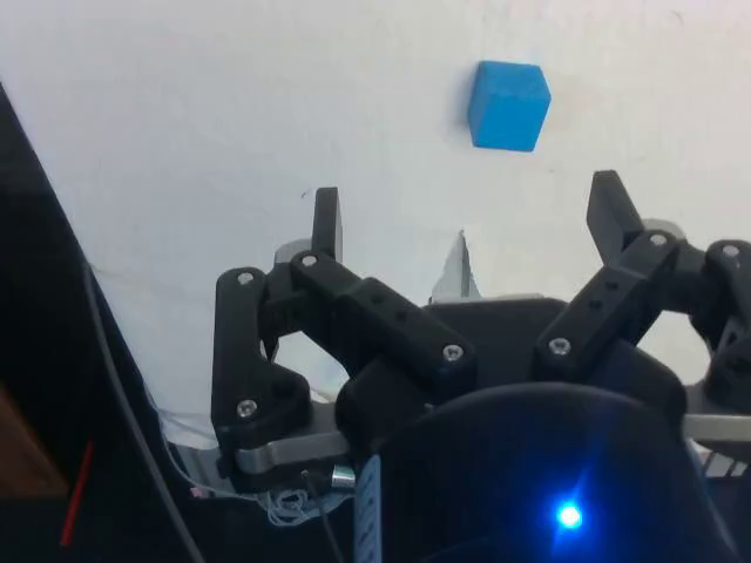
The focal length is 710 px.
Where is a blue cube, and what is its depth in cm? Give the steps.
Pixel: (509, 102)
Edge pixels: (504, 149), (513, 64)
Apparent size = √((513 - 504)² + (149 - 64)²) = 85 px
True size ≈ 6.5 cm
Distance from the camera = focal length × true size / apparent size = 710 × 6.5 / 85 = 54.3 cm
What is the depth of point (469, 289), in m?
0.735
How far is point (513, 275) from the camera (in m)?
0.736
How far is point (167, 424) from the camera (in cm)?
92.1
